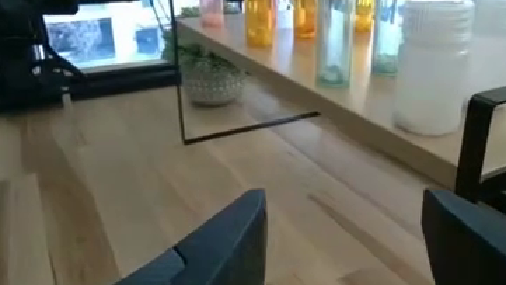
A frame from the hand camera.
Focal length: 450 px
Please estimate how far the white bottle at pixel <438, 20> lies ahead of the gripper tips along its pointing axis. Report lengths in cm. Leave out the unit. 10.8
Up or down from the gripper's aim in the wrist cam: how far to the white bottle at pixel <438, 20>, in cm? up by 3.0
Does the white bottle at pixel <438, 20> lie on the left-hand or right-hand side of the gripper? right
